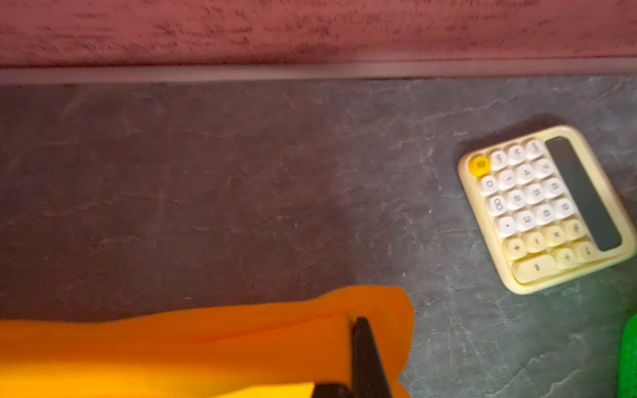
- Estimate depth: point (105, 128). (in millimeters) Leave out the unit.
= 374
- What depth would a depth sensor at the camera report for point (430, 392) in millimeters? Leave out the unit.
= 290
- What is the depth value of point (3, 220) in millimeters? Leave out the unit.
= 358
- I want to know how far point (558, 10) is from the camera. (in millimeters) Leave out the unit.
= 297
